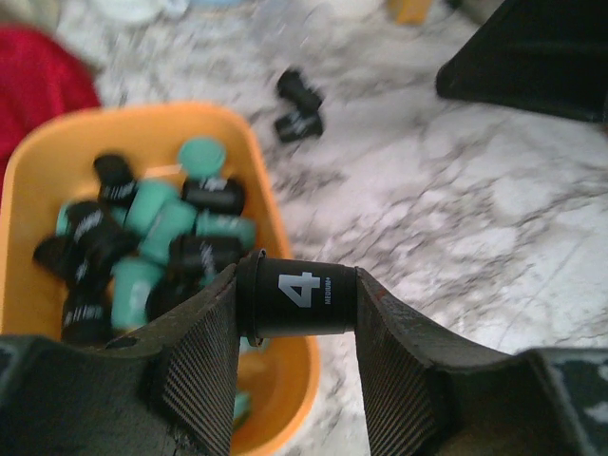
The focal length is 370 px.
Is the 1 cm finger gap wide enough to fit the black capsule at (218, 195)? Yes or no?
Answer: No.
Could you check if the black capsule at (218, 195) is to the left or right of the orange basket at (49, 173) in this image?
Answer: right
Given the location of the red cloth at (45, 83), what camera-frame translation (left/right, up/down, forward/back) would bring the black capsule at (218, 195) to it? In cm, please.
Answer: left by 16.3 / up by 10.2 / forward by 4.3
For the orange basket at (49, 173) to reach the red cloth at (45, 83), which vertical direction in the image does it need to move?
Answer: up
